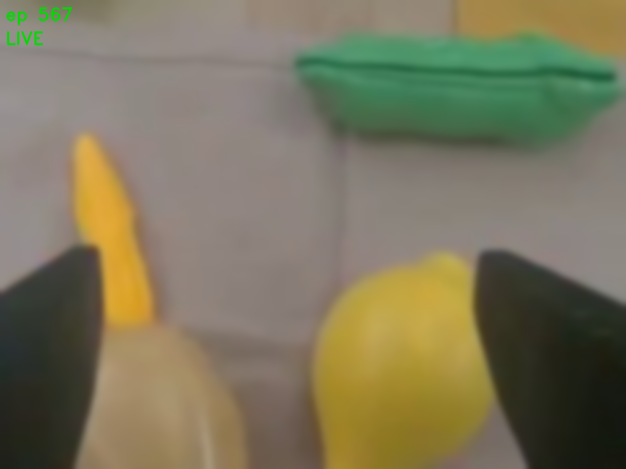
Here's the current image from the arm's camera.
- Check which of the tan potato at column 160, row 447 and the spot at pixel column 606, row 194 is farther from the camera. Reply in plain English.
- Of the tan potato at column 160, row 447 and the spot at pixel column 606, row 194, the more distant from the viewpoint is the spot at pixel column 606, row 194.
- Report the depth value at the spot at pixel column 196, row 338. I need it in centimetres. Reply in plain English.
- The distance from the camera to the spot at pixel column 196, row 338 is 20.8 cm.
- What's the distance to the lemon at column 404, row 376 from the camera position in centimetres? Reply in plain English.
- Relative to the camera, the lemon at column 404, row 376 sits at a depth of 17.2 cm.
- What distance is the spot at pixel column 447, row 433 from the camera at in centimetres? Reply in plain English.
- The camera is separated from the spot at pixel column 447, row 433 by 17.4 cm.
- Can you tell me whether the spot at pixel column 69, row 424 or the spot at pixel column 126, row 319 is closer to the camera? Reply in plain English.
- Of the spot at pixel column 69, row 424 and the spot at pixel column 126, row 319, the one in front from the camera's view is the spot at pixel column 69, row 424.
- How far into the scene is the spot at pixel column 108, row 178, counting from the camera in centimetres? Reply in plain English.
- The camera is separated from the spot at pixel column 108, row 178 by 21.7 cm.
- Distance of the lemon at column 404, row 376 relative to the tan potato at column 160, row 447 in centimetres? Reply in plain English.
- Between the tan potato at column 160, row 447 and the lemon at column 404, row 376, the distance is 5.6 cm.
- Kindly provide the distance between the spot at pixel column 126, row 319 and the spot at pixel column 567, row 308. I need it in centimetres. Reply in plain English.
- The spot at pixel column 567, row 308 lies at a distance from the spot at pixel column 126, row 319 of about 13.9 cm.
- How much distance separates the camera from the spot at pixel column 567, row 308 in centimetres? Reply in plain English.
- The image puts the spot at pixel column 567, row 308 at a depth of 8.8 cm.
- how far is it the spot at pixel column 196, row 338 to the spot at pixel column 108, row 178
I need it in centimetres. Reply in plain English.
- The distance from the spot at pixel column 196, row 338 to the spot at pixel column 108, row 178 is 5.4 cm.
